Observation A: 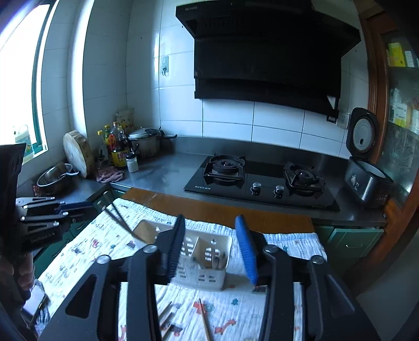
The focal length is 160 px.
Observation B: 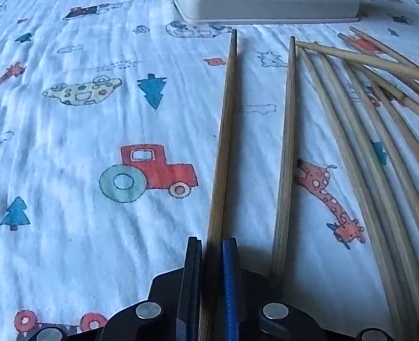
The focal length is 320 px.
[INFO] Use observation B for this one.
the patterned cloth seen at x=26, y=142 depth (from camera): 158 mm
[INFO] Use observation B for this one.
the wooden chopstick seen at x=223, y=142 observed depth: 163 mm
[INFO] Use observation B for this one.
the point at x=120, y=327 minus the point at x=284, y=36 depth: -178 mm
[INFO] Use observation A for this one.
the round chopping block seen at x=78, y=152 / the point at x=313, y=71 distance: 1373 mm
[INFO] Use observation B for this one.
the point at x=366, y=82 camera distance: 214 mm
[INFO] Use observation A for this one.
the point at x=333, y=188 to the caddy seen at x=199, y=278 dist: 858 mm
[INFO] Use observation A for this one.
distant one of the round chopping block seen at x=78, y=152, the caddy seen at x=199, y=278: the round chopping block
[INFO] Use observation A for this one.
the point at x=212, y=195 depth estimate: 687 mm
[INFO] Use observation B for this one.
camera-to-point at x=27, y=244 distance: 123 mm
